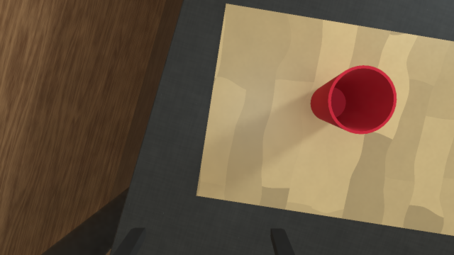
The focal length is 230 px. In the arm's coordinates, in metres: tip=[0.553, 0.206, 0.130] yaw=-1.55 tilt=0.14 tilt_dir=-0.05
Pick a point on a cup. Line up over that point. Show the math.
Cup: pixel (356, 100)
Where the gripper would land: (220, 153)
Gap right in the image ≈ 0.171 m
Gap up in the image ≈ 0.071 m
Image right, in the arm's axes = (cos(yaw), sin(yaw)) = (cos(-1.55), sin(-1.55)) = (0.021, -1.000)
Image up, in the arm's axes = (-sin(yaw), cos(yaw)) = (1.000, 0.021)
Move = gap right × image right + gap up × image up = 0.171 × (0.021, -1.000) + 0.071 × (1.000, 0.021) = (0.075, -0.170) m
Target = tip + move = (0.553, 0.206) + (0.075, -0.170) = (0.628, 0.036) m
Length of the move = √(0.075² + (-0.170)²) = 0.186 m
Lined up already (within 0.02 m)? 0.186 ≥ 0.02, so no
